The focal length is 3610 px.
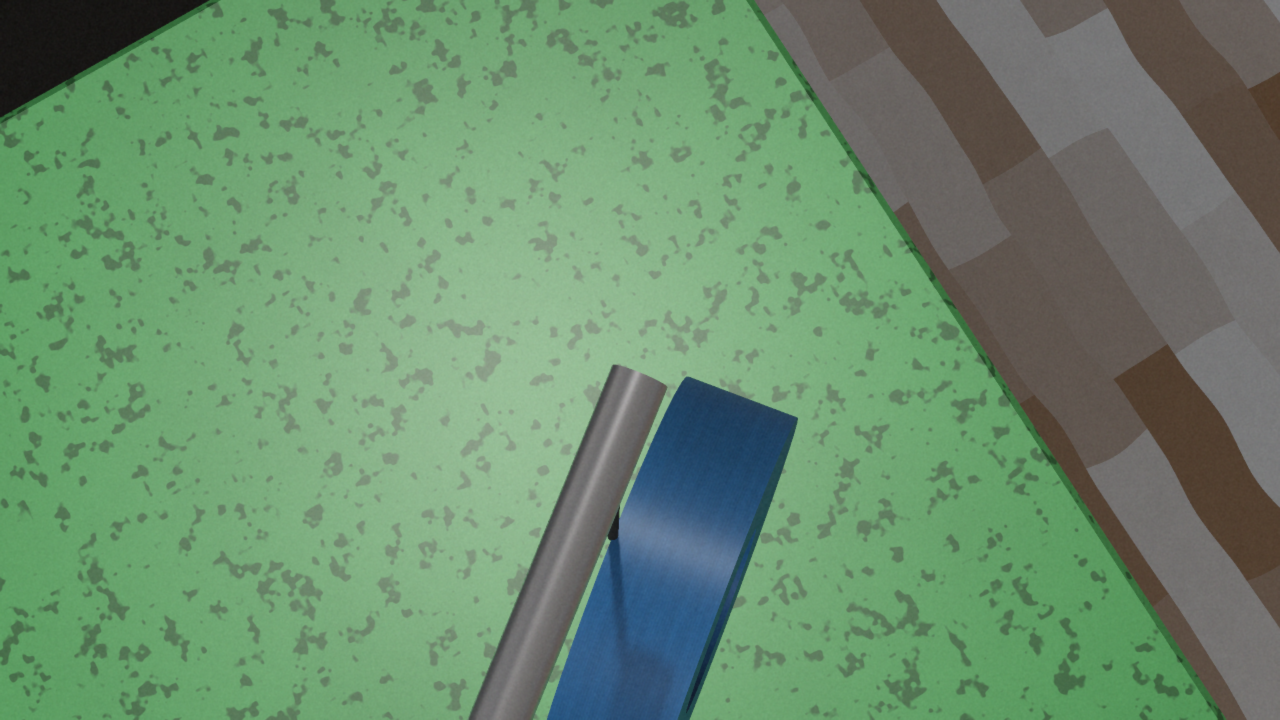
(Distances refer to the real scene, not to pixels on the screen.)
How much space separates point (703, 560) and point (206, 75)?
0.888ft

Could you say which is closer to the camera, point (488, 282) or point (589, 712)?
point (589, 712)

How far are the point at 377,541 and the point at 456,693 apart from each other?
0.04 meters

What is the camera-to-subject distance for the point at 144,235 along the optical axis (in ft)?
2.53

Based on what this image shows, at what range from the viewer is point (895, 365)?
30.20 inches

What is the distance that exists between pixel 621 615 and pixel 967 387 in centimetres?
23.2

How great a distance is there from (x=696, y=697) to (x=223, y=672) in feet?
0.57

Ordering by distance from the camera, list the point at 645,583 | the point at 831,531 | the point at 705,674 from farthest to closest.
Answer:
1. the point at 831,531
2. the point at 705,674
3. the point at 645,583

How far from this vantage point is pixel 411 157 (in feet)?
2.55

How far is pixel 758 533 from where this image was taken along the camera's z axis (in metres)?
0.60

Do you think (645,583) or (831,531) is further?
(831,531)

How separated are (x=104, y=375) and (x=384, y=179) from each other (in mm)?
73

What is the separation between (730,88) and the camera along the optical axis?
78.2 cm

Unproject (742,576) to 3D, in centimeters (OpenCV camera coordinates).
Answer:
(1.7, 3.6, 60.5)

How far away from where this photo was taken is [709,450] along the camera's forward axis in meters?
0.56

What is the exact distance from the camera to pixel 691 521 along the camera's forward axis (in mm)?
551

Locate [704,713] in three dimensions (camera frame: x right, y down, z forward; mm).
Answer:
(13, 73, 748)

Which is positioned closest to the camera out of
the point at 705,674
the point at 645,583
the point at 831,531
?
the point at 645,583

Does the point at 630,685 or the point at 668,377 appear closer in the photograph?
the point at 630,685

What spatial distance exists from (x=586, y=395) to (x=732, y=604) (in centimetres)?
16.2

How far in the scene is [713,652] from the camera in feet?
1.98

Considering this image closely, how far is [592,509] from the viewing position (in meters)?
0.48

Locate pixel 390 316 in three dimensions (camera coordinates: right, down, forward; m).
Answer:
(-0.053, -0.009, 0.768)
